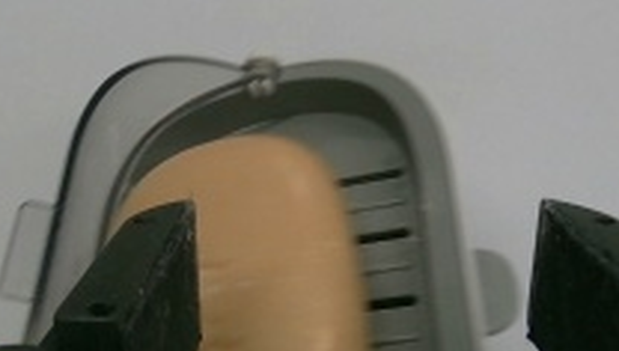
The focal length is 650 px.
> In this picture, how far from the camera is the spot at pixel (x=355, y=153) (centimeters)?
About 15.7 cm from the camera.
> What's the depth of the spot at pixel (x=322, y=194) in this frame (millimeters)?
Looks like 140 mm.
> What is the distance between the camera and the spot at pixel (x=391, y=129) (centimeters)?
About 15.3 cm from the camera.
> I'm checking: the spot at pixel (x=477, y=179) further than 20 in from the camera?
no
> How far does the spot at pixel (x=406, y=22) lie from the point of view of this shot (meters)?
Depth: 0.243 m.
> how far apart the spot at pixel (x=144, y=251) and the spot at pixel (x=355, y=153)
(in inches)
Roughly 3.2 in in a straight line.
